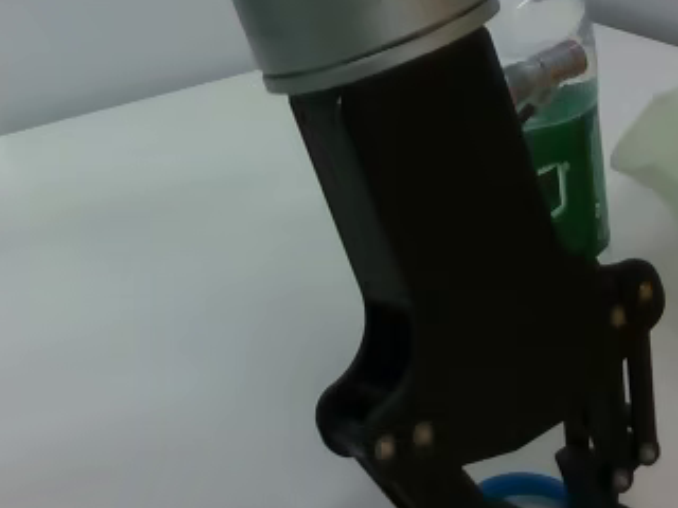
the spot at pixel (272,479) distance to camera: 407 millimeters
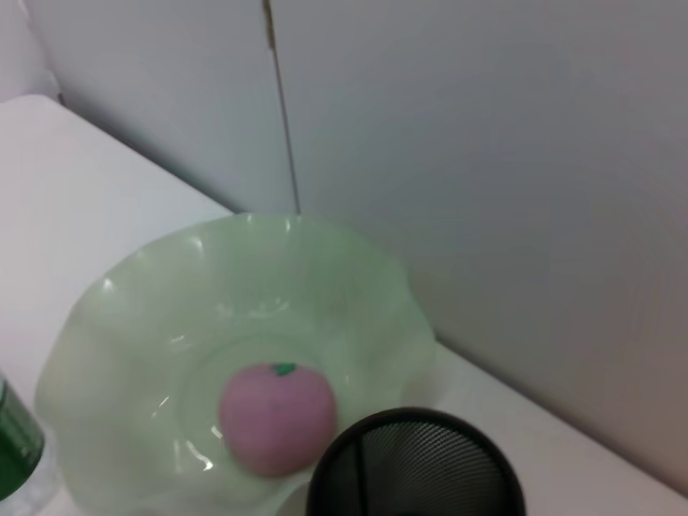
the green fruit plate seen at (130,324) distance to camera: 409 millimeters
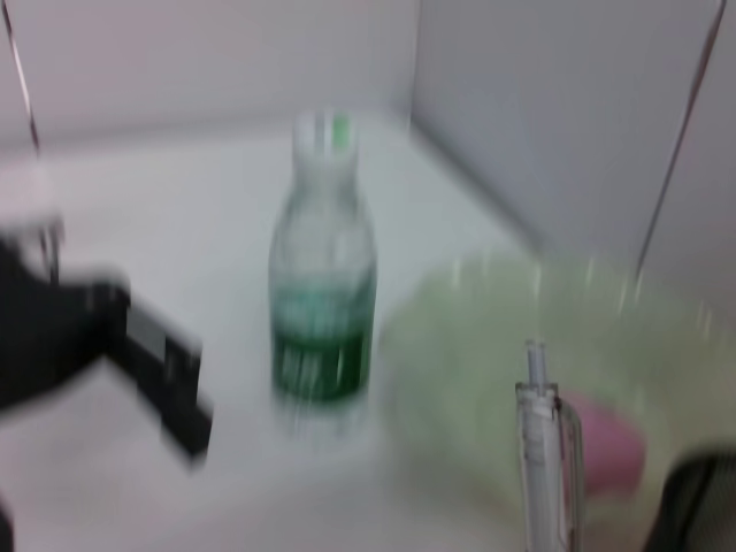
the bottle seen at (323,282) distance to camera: 356 millimeters
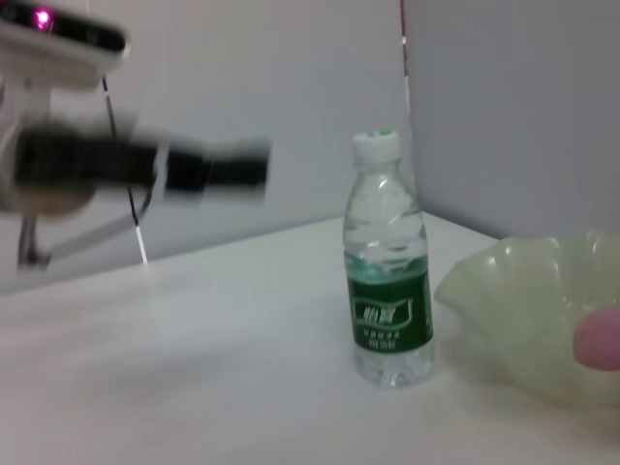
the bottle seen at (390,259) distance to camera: 394 millimeters
